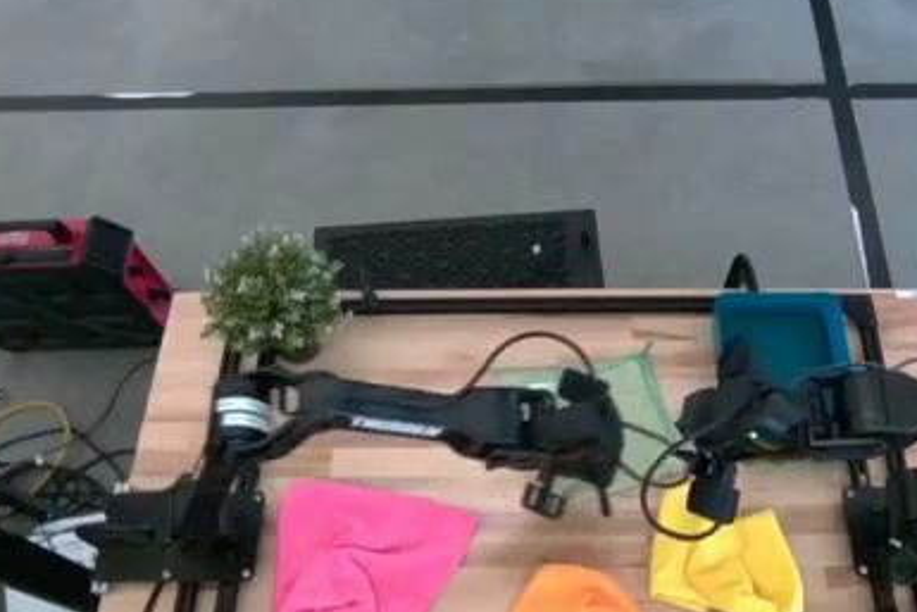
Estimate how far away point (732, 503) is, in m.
0.822
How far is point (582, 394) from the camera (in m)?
0.927
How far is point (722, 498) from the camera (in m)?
0.814
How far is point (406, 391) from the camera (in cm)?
74.7
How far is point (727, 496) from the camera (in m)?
0.818
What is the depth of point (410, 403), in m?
0.744
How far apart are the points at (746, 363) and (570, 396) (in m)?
0.215
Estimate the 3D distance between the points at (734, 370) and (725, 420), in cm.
13.7
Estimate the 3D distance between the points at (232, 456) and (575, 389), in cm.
40.4
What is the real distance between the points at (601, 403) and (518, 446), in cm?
10.2
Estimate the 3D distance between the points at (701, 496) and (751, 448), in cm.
7.4
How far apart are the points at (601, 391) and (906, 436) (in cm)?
35.2
